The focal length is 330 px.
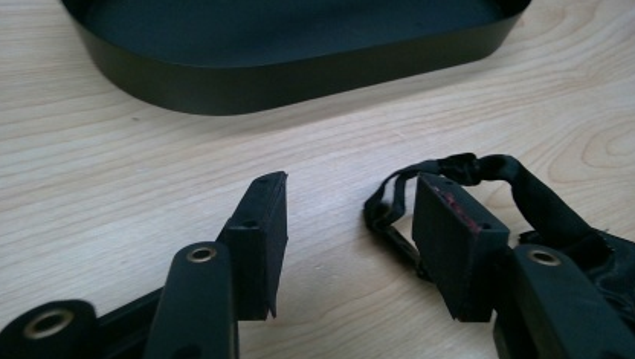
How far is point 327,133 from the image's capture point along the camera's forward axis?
170 millimetres

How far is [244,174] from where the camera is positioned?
0.493 ft

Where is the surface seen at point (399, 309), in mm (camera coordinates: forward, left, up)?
(128, -32, -50)

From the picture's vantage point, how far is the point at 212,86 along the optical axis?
0.490 ft

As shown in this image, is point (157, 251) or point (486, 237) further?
point (157, 251)

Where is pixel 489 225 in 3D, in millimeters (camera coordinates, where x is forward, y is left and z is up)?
(72, -38, -10)

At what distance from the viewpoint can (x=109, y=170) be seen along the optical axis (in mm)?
142

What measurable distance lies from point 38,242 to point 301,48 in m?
0.160

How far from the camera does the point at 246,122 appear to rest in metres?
0.167

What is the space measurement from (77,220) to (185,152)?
0.164 feet

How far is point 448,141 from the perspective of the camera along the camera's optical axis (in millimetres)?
179

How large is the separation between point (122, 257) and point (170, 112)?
7.4 centimetres

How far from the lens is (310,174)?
0.509 feet

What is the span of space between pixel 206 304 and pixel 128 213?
97 millimetres

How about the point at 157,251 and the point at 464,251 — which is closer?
the point at 464,251

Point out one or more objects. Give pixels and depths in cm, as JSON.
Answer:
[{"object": "tray wall", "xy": [301, 69], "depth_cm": 15.8}]

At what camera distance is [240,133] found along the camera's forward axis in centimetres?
16.3

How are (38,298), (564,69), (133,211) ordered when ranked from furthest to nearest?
1. (564,69)
2. (133,211)
3. (38,298)
